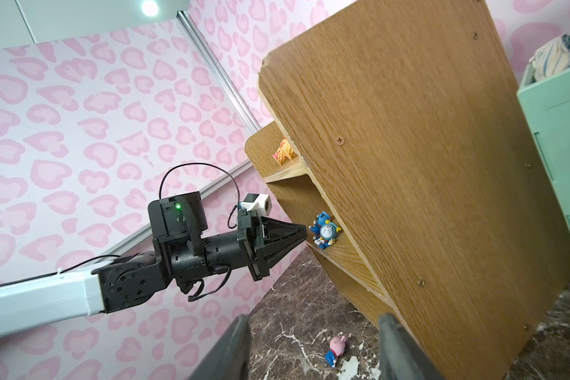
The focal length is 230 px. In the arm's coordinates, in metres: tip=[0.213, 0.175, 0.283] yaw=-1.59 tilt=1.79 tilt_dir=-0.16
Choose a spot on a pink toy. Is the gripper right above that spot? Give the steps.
Pink toy: pixel (336, 347)
Spot straight below the gripper: below the picture
Error right in the picture ≈ -0.113 m
Error up in the picture ≈ 0.279 m
Picture right, in the arm's axes = (cos(yaw), sin(yaw)) = (cos(-1.59), sin(-1.59)) = (-0.019, -1.000)
Picture up, in the arm's axes = (-sin(yaw), cos(yaw)) = (1.000, -0.019)
Move = error right × picture right + error up × picture up = -0.113 × (-0.019, -1.000) + 0.279 × (1.000, -0.019) = (0.281, 0.108) m
Goal = tip + move = (0.213, 0.175) + (0.281, 0.108) = (0.494, 0.283) m
Length of the move = √(0.281² + 0.108²) = 0.301 m
Lined up (within 0.02 m)? 0.301 ≥ 0.02, so no
